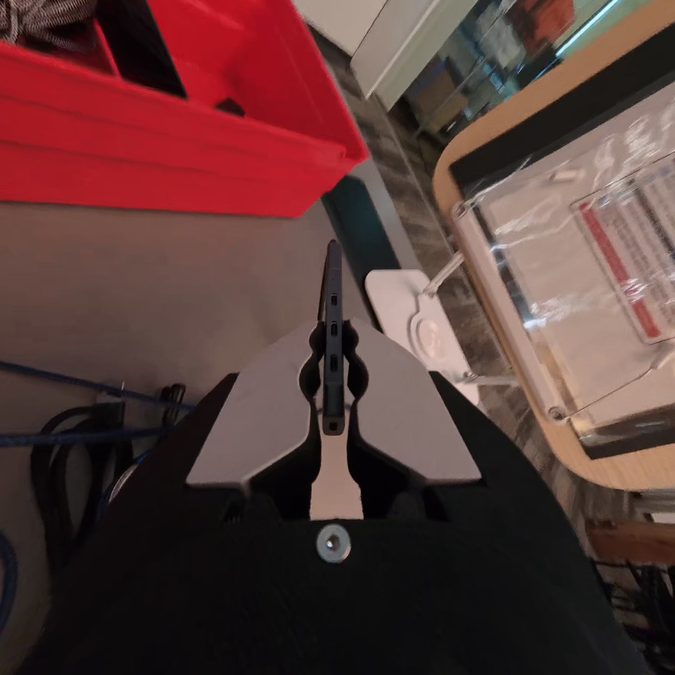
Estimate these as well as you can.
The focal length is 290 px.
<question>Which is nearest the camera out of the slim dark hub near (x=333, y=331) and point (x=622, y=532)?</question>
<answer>slim dark hub near (x=333, y=331)</answer>
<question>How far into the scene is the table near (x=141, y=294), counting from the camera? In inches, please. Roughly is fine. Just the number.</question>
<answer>8</answer>
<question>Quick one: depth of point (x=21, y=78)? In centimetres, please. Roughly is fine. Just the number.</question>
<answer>12</answer>
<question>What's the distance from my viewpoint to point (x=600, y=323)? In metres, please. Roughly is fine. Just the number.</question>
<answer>0.23</answer>
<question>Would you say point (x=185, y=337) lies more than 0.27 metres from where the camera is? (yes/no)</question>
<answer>No</answer>
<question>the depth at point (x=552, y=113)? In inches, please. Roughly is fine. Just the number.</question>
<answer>10</answer>
